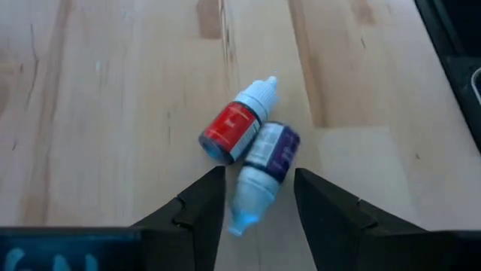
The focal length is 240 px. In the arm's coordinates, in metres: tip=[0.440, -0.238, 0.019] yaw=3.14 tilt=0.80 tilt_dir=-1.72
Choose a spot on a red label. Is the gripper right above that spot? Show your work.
Red label: pixel (231, 129)
Where the gripper would land: (264, 180)
Error right in the image: about -0.017 m
Error up in the image: about 0.019 m
Image right, in the arm's axes = (cos(yaw), sin(yaw)) = (cos(3.14), sin(3.14)) = (-1.000, 0.002)
Image up, in the arm's axes = (-sin(yaw), cos(yaw)) = (-0.002, -1.000)
Move = error right * image right + error up * image up = -0.017 * (-1.000, 0.002) + 0.019 * (-0.002, -1.000) = (0.017, -0.019) m
Target = tip + move = (0.440, -0.238) + (0.017, -0.019) = (0.457, -0.257) m
Distance to move = sqrt(0.017^2 + (-0.019)^2) = 0.025 m
Lined up (within 0.02 m)? 0.025 >= 0.02, so no
